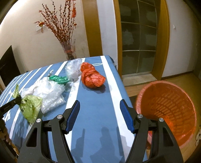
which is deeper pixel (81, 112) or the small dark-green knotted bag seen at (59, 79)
My answer is the small dark-green knotted bag seen at (59, 79).

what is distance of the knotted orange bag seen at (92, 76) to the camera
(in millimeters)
Roughly 240 millimeters from the viewpoint.

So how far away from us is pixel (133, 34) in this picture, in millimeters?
About 1040 millimeters from the camera.

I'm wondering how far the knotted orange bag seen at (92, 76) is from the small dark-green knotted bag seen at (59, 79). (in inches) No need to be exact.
Roughly 5 inches.

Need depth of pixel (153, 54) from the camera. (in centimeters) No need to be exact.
Roughly 127 centimeters from the viewpoint.

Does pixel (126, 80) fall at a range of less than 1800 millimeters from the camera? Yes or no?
Yes.

